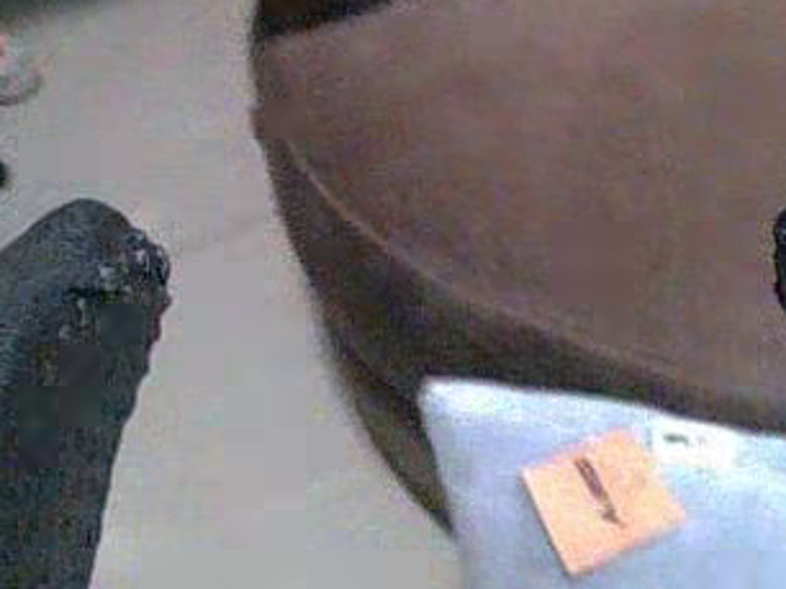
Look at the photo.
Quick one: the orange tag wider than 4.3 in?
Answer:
no
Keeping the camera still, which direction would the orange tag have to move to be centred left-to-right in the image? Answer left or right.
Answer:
left
